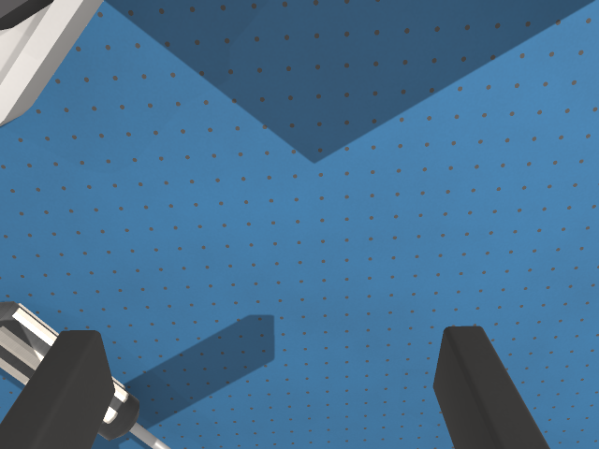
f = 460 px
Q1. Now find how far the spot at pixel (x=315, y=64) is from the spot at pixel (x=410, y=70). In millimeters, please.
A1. 27mm.

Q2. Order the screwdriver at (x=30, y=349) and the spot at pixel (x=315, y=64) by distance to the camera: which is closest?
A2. The spot at pixel (x=315, y=64).

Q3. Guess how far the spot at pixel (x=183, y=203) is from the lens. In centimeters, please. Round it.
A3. 15cm.

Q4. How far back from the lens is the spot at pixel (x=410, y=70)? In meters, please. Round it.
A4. 0.13m.

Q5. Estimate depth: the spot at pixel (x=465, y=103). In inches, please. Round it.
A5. 5in.

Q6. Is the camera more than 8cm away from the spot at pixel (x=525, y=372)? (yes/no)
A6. Yes.

